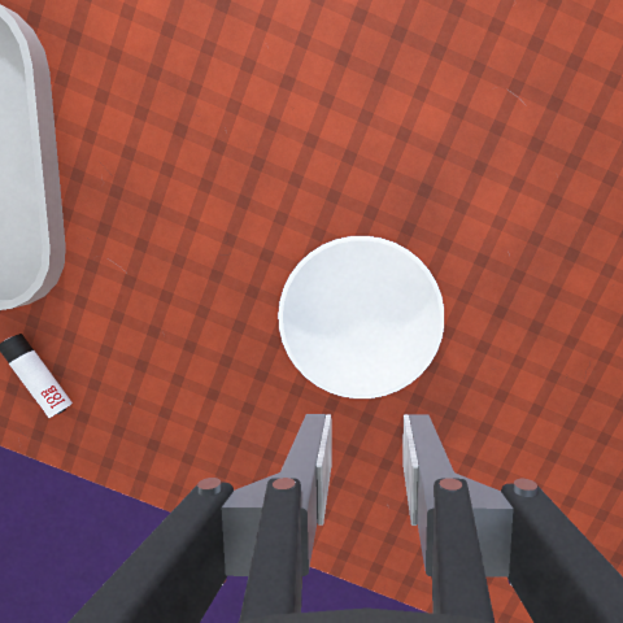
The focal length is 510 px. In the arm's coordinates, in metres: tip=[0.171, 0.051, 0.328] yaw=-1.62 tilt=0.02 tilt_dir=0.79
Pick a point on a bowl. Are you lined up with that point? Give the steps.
Bowl: pixel (361, 317)
Going straight down, the gripper lands at: (373, 302)
Gap right in the image ≈ -0.008 m
Gap up in the image ≈ -0.010 m
Image right, in the arm's axes = (cos(yaw), sin(yaw)) = (cos(-1.62), sin(-1.62)) = (-0.049, -0.999)
Image up, in the arm's axes = (-sin(yaw), cos(yaw)) = (0.999, -0.049)
Move = gap right × image right + gap up × image up = -0.008 × (-0.049, -0.999) + (-0.010) × (0.999, -0.049) = (-0.010, 0.008) m
Target = tip + move = (0.171, 0.051) + (-0.010, 0.008) = (0.161, 0.059) m
Length of the move = √((-0.010)² + 0.008²) = 0.013 m
Lined up (within 0.02 m)? 0.013 < 0.02, so yes
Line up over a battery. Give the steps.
Battery: pixel (34, 375)
Going straight down, the gripper lands at: (373, 302)
Gap right in the image ≈ -0.251 m
Gap up in the image ≈ -0.054 m
Image right, in the arm's axes = (cos(yaw), sin(yaw)) = (cos(-1.62), sin(-1.62)) = (-0.049, -0.999)
Image up, in the arm's axes = (-sin(yaw), cos(yaw)) = (0.999, -0.049)
Move = gap right × image right + gap up × image up = -0.251 × (-0.049, -0.999) + (-0.054) × (0.999, -0.049) = (-0.042, 0.253) m
Target = tip + move = (0.171, 0.051) + (-0.042, 0.253) = (0.129, 0.304) m
Length of the move = √((-0.042)² + 0.253²) = 0.256 m
Lined up to begin with (within 0.02 m)? 0.256 ≥ 0.02, so no
